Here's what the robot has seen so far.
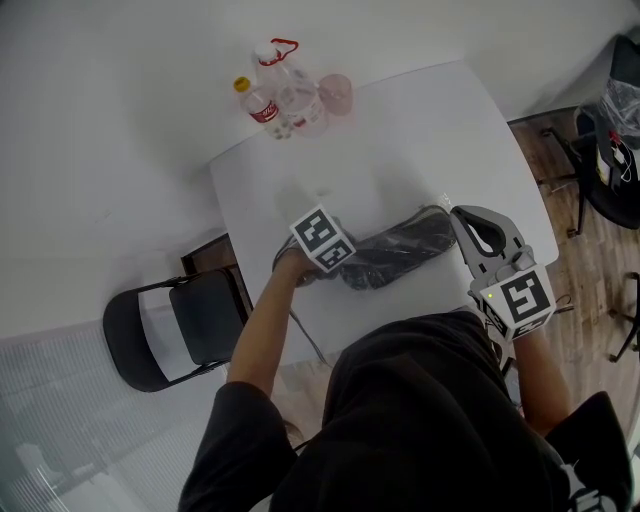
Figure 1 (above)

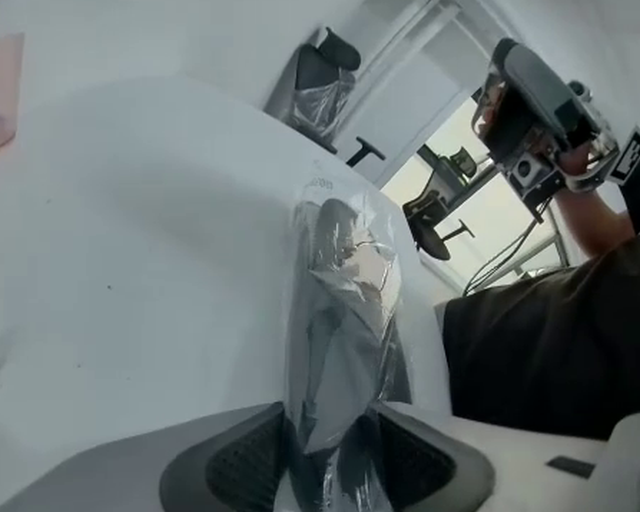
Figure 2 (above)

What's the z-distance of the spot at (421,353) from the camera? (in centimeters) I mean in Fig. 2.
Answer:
I'd estimate 21.1 centimetres.
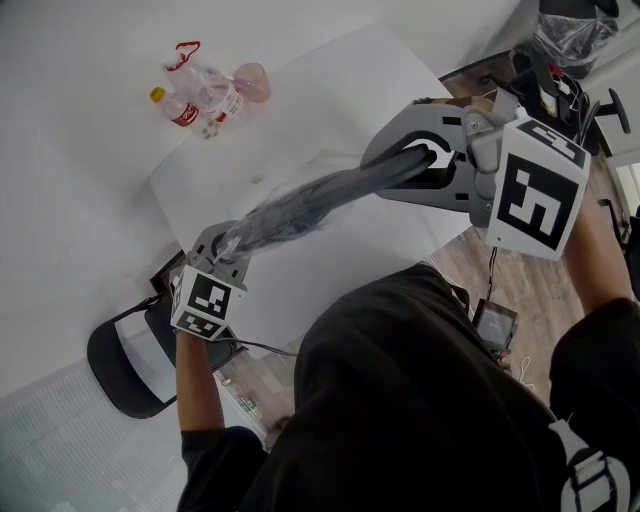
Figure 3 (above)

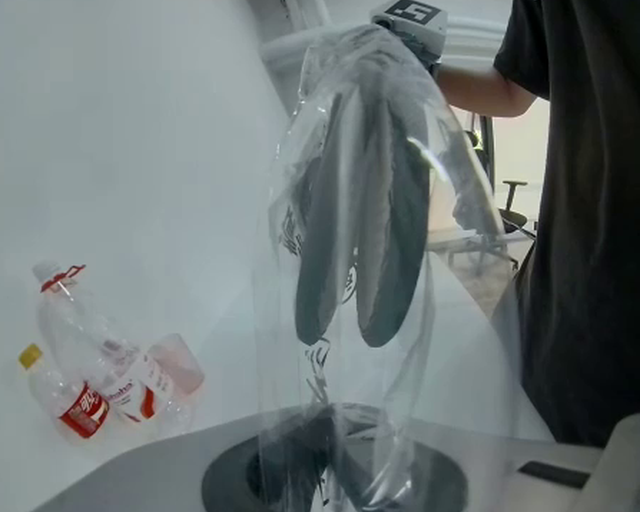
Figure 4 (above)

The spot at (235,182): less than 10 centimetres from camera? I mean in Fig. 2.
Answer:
Nope.
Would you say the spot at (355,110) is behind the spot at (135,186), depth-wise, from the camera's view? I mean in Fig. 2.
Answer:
Yep.
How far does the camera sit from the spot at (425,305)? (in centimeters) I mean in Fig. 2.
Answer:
Approximately 28.5 centimetres.
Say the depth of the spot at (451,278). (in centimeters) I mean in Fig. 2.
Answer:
It's about 279.2 centimetres away.
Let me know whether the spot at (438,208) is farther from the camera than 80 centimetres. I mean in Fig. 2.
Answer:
Yep.
